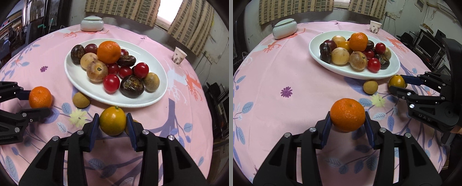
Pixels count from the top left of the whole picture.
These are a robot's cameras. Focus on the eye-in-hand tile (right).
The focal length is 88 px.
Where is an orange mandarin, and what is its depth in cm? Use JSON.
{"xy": [347, 114], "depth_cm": 9.4}
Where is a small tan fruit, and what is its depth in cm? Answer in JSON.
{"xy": [370, 86], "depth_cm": 14.9}
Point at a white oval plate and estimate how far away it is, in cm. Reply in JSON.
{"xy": [347, 73], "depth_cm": 14.1}
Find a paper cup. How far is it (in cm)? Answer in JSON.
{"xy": [375, 27], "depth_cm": 39.3}
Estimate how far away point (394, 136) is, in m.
0.070
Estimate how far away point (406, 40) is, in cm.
94.0
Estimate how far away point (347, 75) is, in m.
0.152
